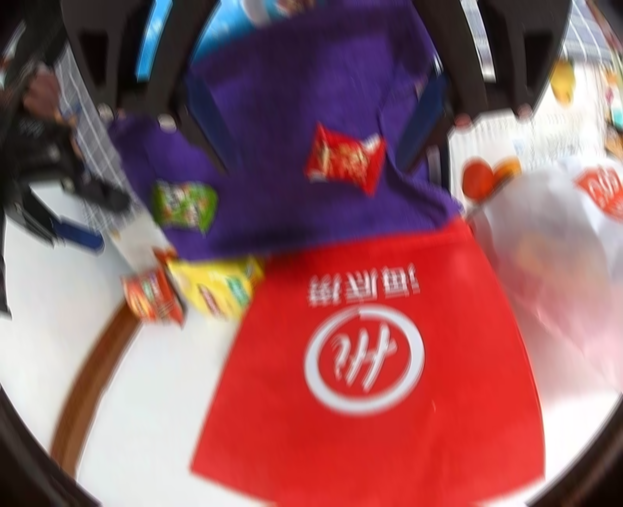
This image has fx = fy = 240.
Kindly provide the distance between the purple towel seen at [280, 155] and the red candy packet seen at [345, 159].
6.9 centimetres
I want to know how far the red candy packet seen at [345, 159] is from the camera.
19.6 centimetres
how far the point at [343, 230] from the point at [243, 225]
12.2 centimetres
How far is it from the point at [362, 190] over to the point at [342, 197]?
2.5 centimetres
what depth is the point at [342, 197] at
23.9 centimetres
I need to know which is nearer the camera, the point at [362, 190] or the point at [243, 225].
The point at [362, 190]
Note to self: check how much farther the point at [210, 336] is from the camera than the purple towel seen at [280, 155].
13.8 centimetres
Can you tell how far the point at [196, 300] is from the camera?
34.7 centimetres
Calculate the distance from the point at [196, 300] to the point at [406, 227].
32.9 centimetres
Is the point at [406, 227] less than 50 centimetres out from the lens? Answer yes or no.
Yes
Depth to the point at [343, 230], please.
23.8 centimetres
